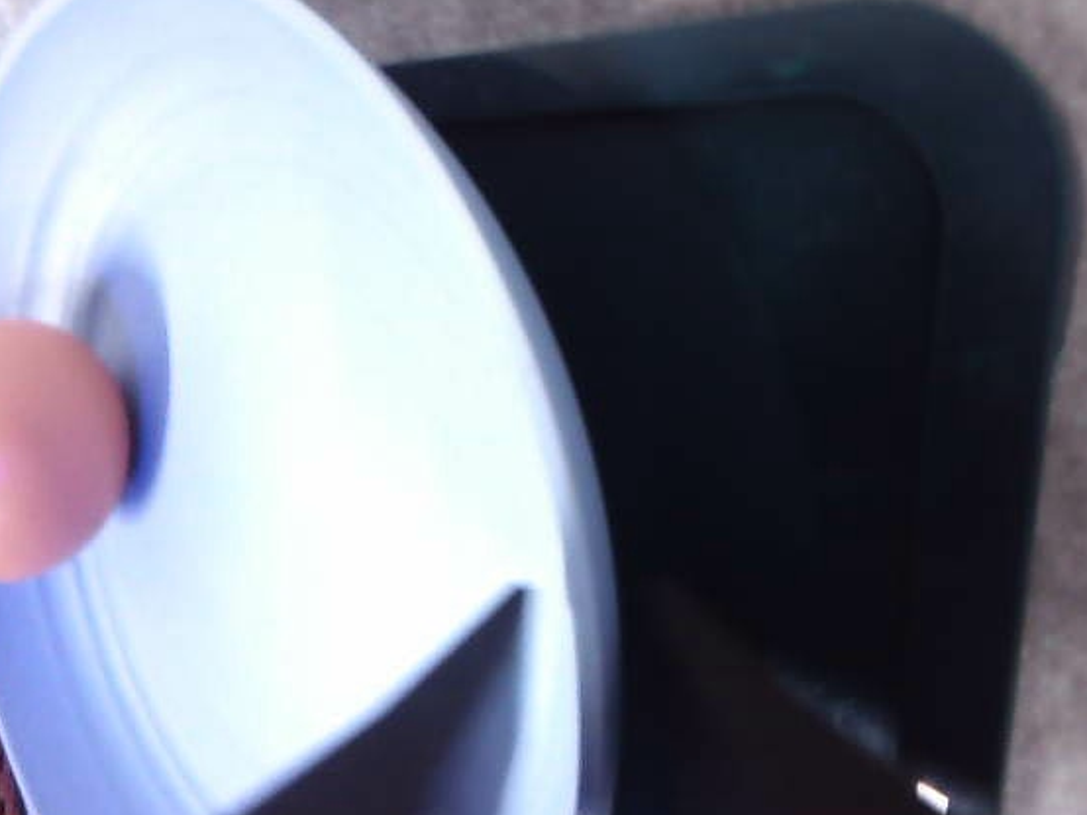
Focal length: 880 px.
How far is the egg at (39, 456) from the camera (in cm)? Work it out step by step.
True size ≈ 5.3 cm
Edges: (39, 323), (39, 574)
Apparent size = 574 - 323 = 251 px
Distance from the camera = focal length · true size / apparent size = 880 · 5.3 / 251 = 18.6 cm
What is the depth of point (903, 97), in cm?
9.5
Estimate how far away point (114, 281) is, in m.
0.189
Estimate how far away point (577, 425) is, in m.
0.103
